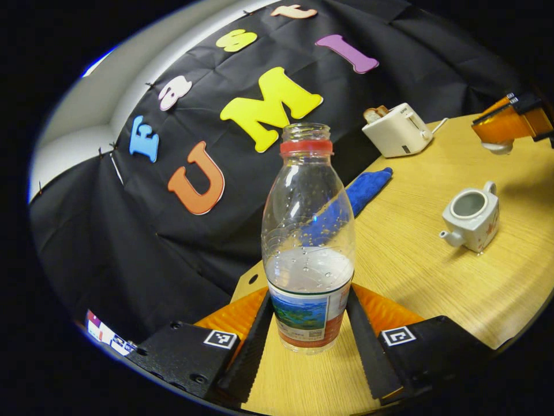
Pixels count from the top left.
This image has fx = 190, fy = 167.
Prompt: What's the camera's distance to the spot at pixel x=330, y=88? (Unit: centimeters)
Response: approx. 54.4 centimeters

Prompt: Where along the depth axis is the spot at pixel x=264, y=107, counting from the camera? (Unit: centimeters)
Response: approx. 58.3 centimeters

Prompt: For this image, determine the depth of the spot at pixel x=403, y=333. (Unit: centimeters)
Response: approx. 5.2 centimeters

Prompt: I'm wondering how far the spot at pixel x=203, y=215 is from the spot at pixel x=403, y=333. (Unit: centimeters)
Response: approx. 76.5 centimeters

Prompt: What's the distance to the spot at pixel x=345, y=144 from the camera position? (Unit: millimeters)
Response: approx. 604 millimeters

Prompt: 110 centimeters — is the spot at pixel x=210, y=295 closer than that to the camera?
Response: yep

